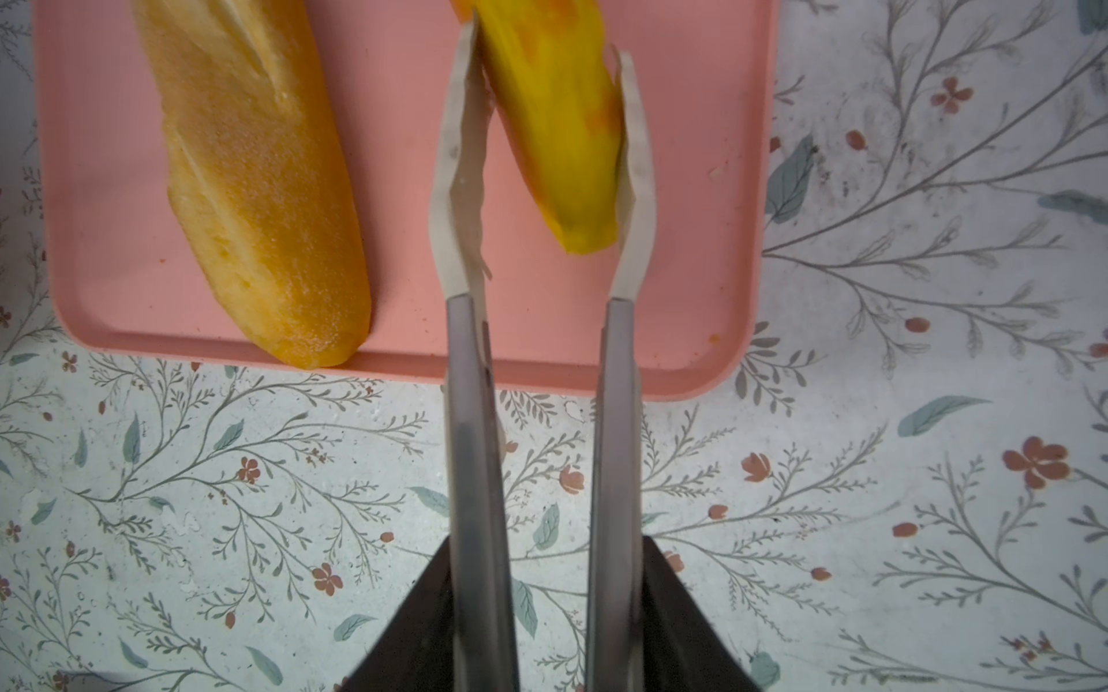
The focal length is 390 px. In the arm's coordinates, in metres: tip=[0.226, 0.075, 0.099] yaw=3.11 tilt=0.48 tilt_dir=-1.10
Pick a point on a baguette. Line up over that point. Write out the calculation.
Baguette: at (251, 179)
Spot straight below the gripper: (546, 557)
Gap right in the image ≈ -0.121 m
Gap up in the image ≈ 0.103 m
Image right, in the arm's axes = (cos(yaw), sin(yaw)) = (cos(3.11), sin(3.11)) = (-1.000, 0.032)
Image up, in the arm's axes = (-sin(yaw), cos(yaw)) = (-0.032, -1.000)
Move = gap right × image right + gap up × image up = -0.121 × (-1.000, 0.032) + 0.103 × (-0.032, -1.000) = (0.118, -0.107) m
Goal = tip + move = (0.226, 0.075) + (0.118, -0.107) = (0.344, -0.032) m
Distance to move = √(0.118² + (-0.107)²) = 0.159 m
Lined up already (within 0.02 m)? 0.159 ≥ 0.02, so no
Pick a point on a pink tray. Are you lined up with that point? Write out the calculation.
Pink tray: at (690, 179)
Spot straight below the gripper: (546, 557)
Gap right in the image ≈ 0.042 m
Gap up in the image ≈ 0.108 m
Image right, in the arm's axes = (cos(yaw), sin(yaw)) = (cos(3.11), sin(3.11)) = (-1.000, 0.032)
Image up, in the arm's axes = (-sin(yaw), cos(yaw)) = (-0.032, -1.000)
Move = gap right × image right + gap up × image up = 0.042 × (-1.000, 0.032) + 0.108 × (-0.032, -1.000) = (-0.045, -0.107) m
Goal = tip + move = (0.226, 0.075) + (-0.045, -0.107) = (0.181, -0.032) m
Distance to move = √((-0.045)² + (-0.107)²) = 0.116 m
Lined up (within 0.02 m)? 0.116 ≥ 0.02, so no
